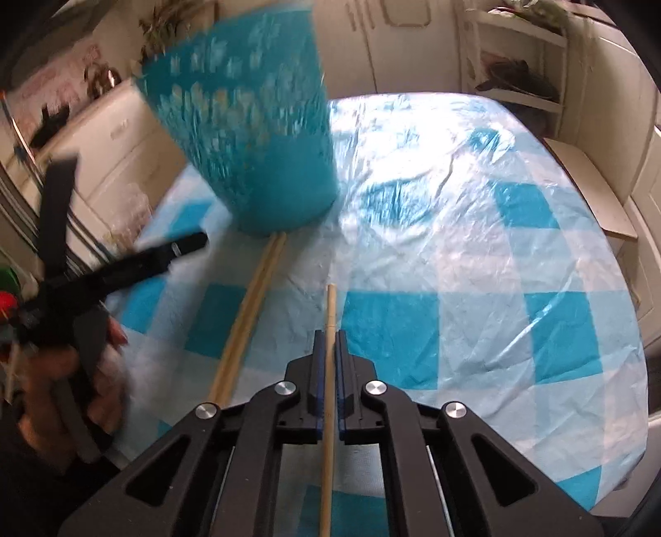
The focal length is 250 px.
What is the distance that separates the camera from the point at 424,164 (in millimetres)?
212

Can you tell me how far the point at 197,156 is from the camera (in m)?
0.135

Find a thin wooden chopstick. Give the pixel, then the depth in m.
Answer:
(331, 302), 0.148 m

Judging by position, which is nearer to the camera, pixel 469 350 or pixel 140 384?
pixel 469 350

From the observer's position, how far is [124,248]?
2.559ft

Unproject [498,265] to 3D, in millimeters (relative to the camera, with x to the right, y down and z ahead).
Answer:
(108, -7, 140)

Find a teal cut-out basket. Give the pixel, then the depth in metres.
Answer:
(256, 124), 0.120 metres

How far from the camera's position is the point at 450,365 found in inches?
4.56

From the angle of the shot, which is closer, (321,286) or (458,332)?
(458,332)

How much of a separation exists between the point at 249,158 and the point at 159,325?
0.151m

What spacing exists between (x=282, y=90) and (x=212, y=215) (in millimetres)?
166

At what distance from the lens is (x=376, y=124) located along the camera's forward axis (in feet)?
0.901

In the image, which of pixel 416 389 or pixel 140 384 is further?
pixel 140 384

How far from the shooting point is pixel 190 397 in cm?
13.4

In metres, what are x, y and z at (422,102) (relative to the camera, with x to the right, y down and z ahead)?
(0.135, -0.260, 0.297)

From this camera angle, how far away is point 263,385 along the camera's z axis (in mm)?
132

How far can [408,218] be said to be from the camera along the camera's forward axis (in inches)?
7.06

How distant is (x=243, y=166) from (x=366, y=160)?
13.5cm

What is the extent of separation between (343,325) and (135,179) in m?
1.370
